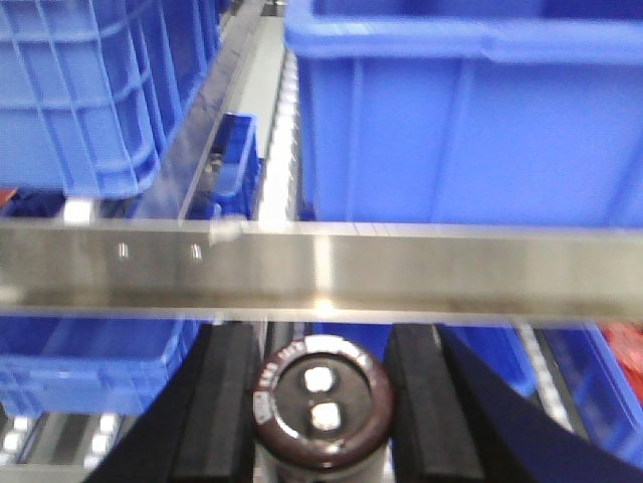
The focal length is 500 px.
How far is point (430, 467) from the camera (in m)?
0.076
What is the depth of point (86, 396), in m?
0.810
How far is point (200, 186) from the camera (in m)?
0.485
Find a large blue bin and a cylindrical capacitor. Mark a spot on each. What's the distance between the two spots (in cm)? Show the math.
Large blue bin: pixel (454, 111), depth ≈ 32.2 cm
Cylindrical capacitor: pixel (323, 397), depth ≈ 9.3 cm
Offset across the image ≈ 13.6 cm
Depth offset = 32.2 - 9.3 = 22.9 cm
Total distance = √(offset across the image² + depth offset²) = √(13.6² + 22.9²) = 26.6 cm
